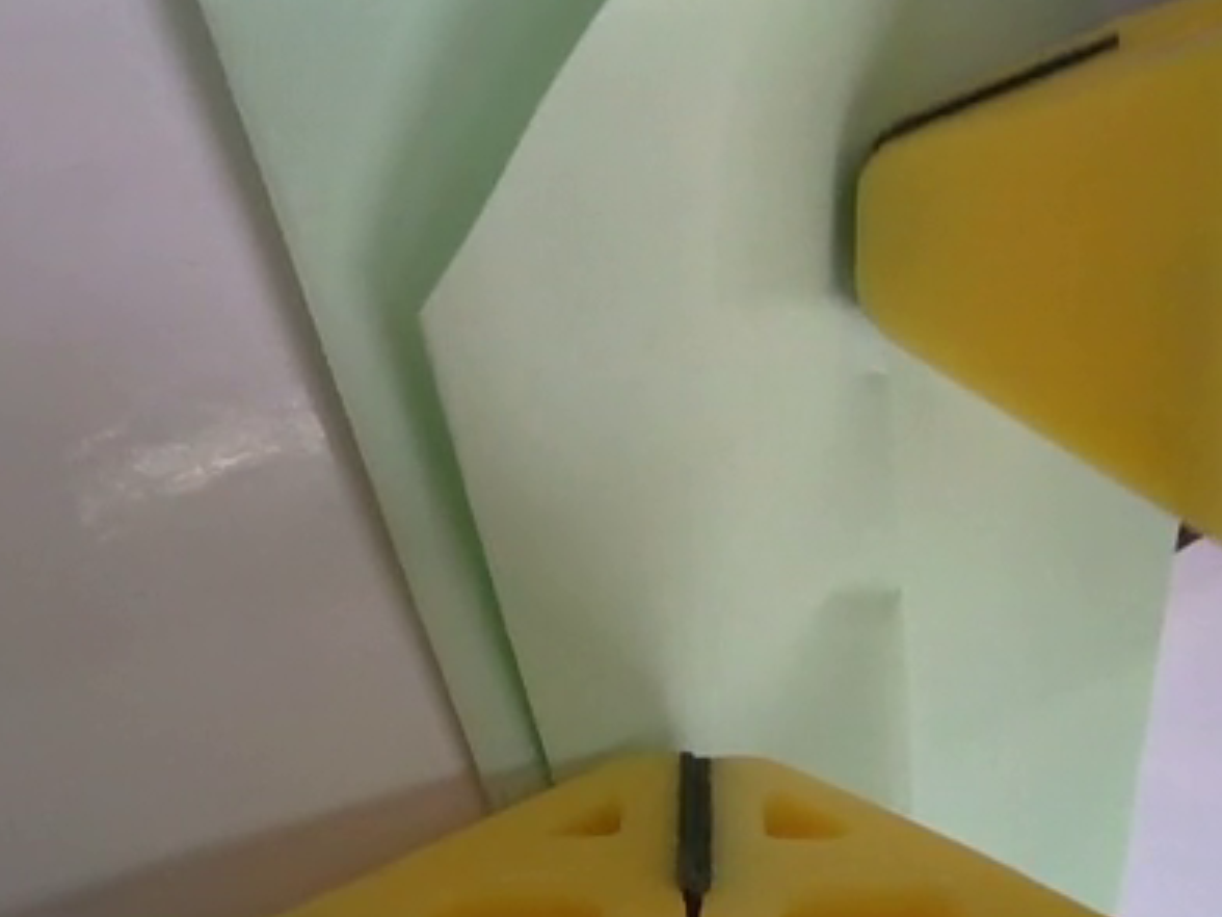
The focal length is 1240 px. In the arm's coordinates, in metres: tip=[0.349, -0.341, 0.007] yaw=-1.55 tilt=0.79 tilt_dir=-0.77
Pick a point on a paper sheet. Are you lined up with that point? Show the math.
Paper sheet: at (765, 538)
Where the gripper would land if it went straight down: (666, 810)
Error right in the picture ~ 0.009 m
Error up in the picture ~ 0.021 m
Picture right, in the arm's axes = (cos(yaw), sin(yaw)) = (cos(-1.55), sin(-1.55)) = (0.021, -1.000)
Picture up, in the arm's axes = (-sin(yaw), cos(yaw)) = (1.000, 0.021)
Move = error right * picture right + error up * picture up = 0.009 * (0.021, -1.000) + 0.021 * (1.000, 0.021) = (0.021, -0.009) m
New position = tip + move = (0.349, -0.341) + (0.021, -0.009) = (0.370, -0.350) m
Distance to move = sqrt(0.021**2 + (-0.009)**2) = 0.023 m
Lined up (within 0.02 m)? 0.023 >= 0.02, so no
